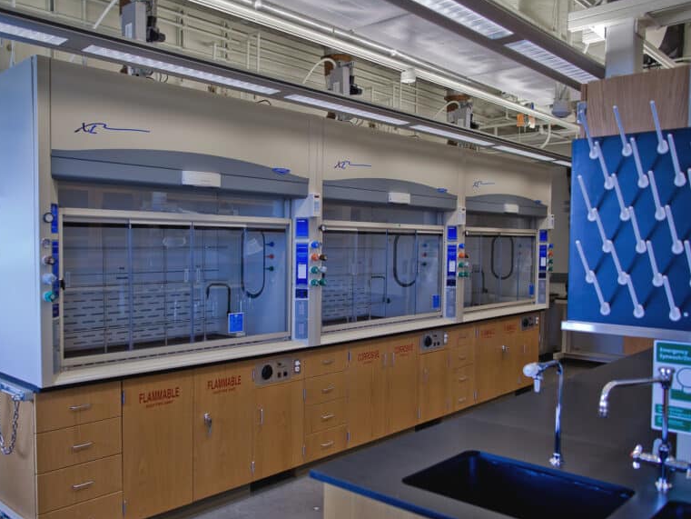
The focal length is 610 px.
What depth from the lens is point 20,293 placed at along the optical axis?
3.00m

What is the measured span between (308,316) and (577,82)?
2.24 metres

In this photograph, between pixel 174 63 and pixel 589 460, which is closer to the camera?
pixel 589 460

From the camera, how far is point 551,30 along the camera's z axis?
12.2 ft

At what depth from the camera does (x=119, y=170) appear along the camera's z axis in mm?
3165

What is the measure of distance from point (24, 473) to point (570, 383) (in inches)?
113

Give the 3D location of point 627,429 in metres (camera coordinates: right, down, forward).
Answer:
(1.15, 0.70, 2.58)

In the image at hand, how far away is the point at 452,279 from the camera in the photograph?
5798mm

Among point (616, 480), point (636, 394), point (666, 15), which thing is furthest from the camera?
point (636, 394)

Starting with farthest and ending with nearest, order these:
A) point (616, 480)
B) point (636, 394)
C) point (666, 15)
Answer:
point (636, 394) > point (666, 15) > point (616, 480)

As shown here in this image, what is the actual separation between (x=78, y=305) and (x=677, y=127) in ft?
9.54

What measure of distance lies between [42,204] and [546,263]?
5889 millimetres

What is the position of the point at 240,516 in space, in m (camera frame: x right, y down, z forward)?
(-0.63, 1.54, 3.57)

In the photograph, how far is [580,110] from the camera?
7.08 feet

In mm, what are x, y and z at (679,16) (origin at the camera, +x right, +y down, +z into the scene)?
(1323, -962, 2571)

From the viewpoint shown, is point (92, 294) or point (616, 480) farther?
point (92, 294)

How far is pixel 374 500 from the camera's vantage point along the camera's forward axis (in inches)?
72.7

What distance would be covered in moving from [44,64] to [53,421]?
68.0 inches

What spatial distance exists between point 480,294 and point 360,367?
262 centimetres

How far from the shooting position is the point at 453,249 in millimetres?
5799

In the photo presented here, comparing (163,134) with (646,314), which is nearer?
(646,314)

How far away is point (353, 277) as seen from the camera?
5194 mm

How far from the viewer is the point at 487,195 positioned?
6.23 metres
